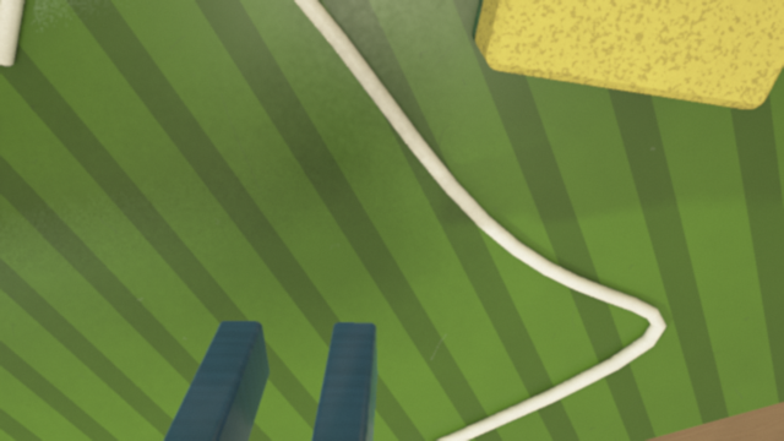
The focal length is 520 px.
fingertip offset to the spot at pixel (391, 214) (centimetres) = right by 2, then up by 1, then forward by 6
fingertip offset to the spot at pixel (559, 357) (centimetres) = right by 9, then down by 6, then forward by 6
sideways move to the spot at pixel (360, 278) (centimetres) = right by 1
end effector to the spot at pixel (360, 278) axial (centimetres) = 6
